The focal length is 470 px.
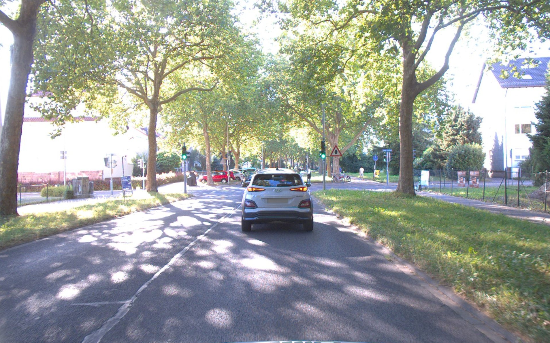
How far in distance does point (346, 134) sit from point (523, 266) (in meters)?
66.4

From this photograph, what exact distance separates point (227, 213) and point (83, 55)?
8551 millimetres

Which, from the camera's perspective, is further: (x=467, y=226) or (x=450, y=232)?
(x=467, y=226)

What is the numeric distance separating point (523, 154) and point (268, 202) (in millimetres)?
52191

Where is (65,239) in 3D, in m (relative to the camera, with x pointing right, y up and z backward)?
(-4.92, -1.53, -11.00)

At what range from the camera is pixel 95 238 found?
1113 centimetres

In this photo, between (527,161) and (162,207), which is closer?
(162,207)

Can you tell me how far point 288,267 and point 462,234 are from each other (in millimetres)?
4209

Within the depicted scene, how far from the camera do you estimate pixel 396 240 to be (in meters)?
9.13

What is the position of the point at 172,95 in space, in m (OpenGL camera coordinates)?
(-7.25, 5.14, -32.91)

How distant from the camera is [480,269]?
631 centimetres

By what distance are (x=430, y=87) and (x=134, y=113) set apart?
904 inches

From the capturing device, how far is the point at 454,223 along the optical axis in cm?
1136

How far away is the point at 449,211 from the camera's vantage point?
46.3 ft

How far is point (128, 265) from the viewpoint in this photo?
785cm

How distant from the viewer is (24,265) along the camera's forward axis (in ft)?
25.8

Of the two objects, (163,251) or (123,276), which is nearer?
(123,276)

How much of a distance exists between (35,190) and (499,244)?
162 ft

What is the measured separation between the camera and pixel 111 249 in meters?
9.34

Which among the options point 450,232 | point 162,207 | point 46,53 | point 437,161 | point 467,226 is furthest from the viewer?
point 437,161

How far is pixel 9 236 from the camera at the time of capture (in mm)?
10661

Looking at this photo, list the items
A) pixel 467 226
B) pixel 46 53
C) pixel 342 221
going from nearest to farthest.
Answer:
pixel 467 226 → pixel 342 221 → pixel 46 53

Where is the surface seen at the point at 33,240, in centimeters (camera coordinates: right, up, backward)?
(-544, -150, -1057)
